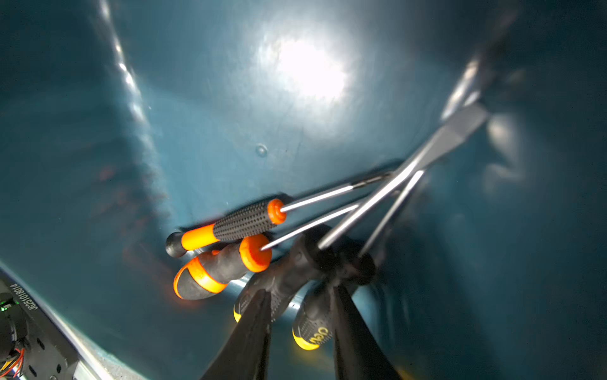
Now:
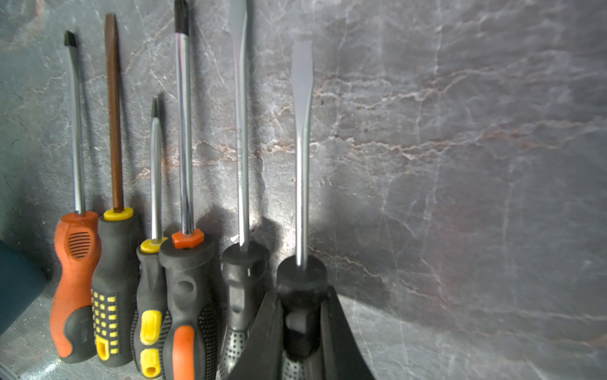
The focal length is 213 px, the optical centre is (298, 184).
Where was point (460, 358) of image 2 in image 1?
out of view
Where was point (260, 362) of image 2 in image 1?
on the gripper
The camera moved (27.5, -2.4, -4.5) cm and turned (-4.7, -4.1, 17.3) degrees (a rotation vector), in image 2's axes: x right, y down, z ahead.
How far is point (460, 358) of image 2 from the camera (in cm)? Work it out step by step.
Same point in image 1: out of view, so can't triangulate
Depth ~ 9.0 cm
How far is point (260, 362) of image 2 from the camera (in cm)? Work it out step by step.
Same point in image 1: it moves with the camera, so can't triangulate
Depth ~ 6.2 cm
